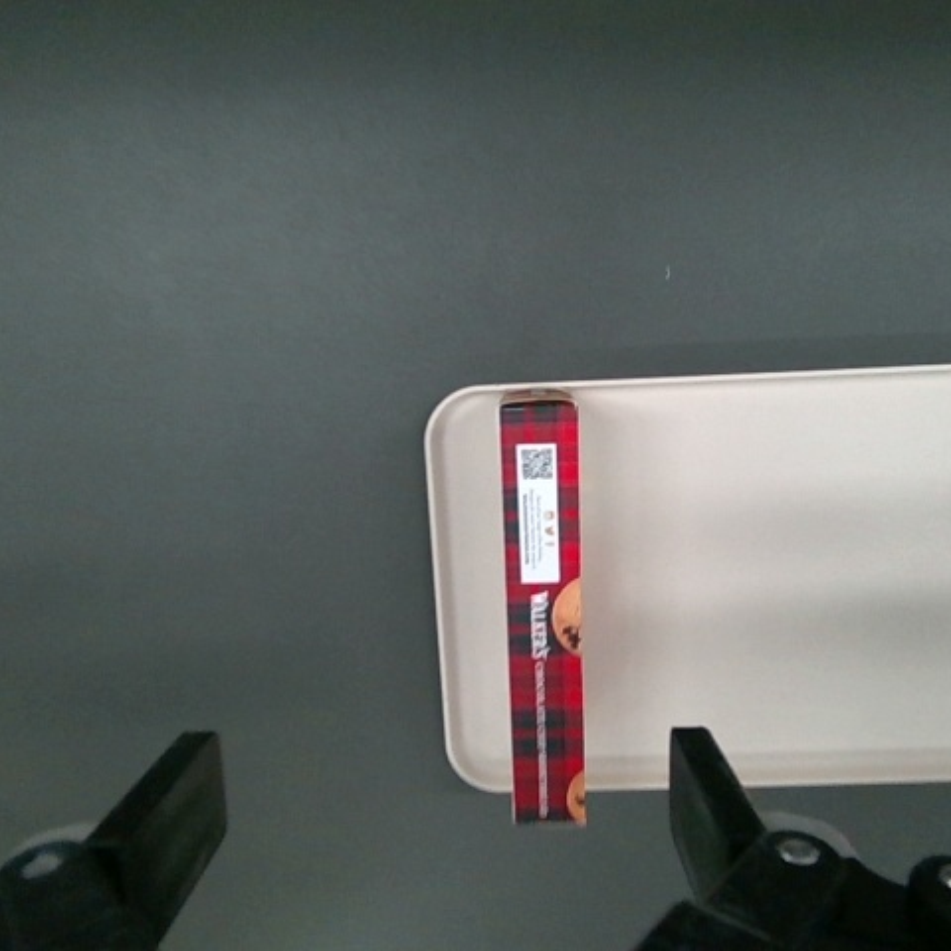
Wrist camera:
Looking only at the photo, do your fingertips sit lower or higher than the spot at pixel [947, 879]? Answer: higher
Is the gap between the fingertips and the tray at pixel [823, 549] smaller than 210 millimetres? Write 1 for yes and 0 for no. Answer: 0
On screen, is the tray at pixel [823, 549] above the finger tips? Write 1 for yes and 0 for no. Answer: 1
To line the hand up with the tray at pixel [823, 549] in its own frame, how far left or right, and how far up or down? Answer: 205 millimetres right / 33 millimetres down
